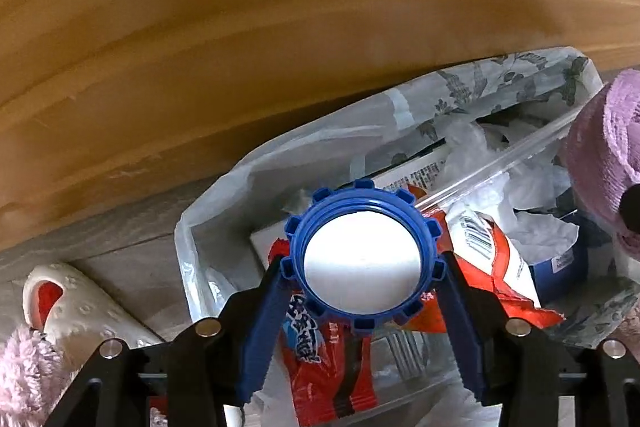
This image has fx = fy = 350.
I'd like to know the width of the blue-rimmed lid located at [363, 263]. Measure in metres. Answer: roughly 0.049 m
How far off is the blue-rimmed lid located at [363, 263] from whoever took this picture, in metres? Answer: roughly 0.113 m
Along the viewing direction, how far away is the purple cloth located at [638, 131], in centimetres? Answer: roughly 9.8 cm
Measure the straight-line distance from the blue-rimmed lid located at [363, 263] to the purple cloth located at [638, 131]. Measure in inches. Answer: roughly 4.5 in
